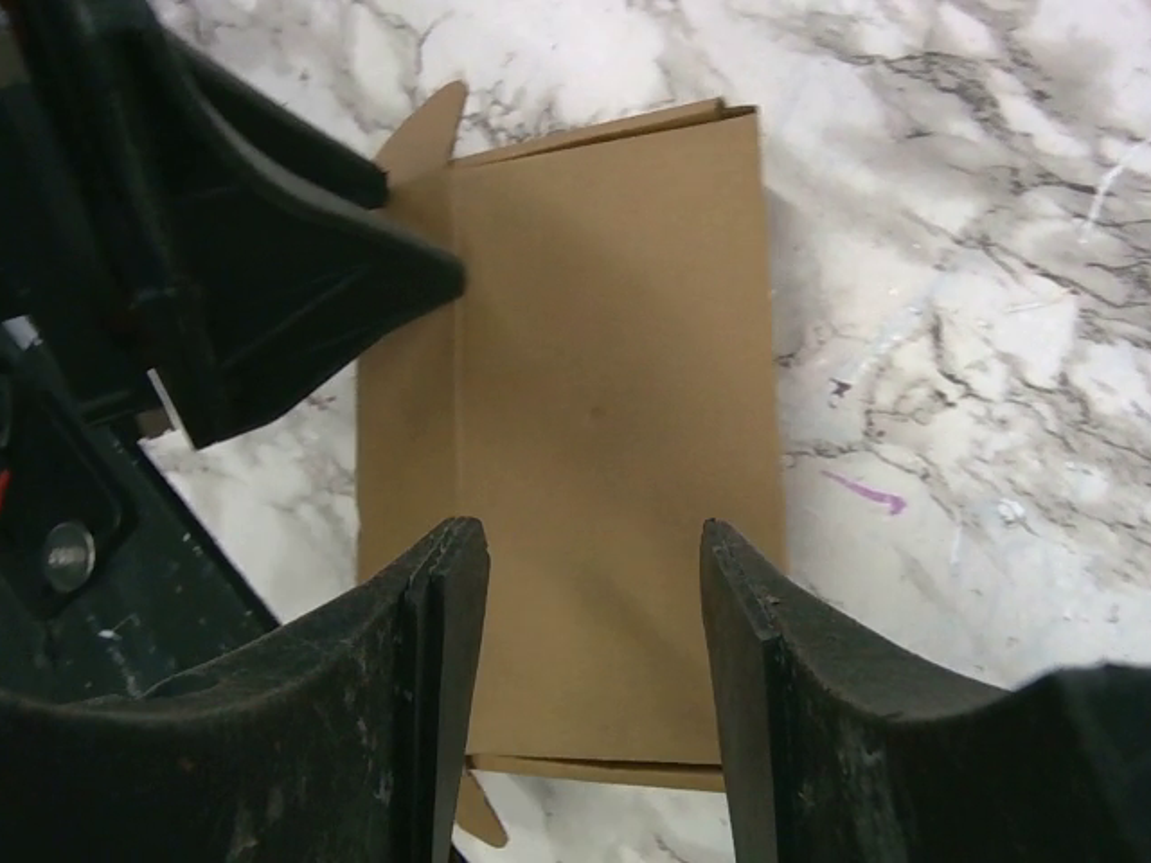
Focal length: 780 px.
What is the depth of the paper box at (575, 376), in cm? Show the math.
True size ≈ 17.9 cm
Edge pixels: (558, 776), (587, 129)
Apparent size = √((587 − 558)² + (776 − 129)²) = 648 px
Depth = focal length × true size / apparent size = 780 × 17.9 / 648 = 21.5 cm
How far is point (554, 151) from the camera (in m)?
0.23
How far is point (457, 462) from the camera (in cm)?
22.6
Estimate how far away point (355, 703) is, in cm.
7.7
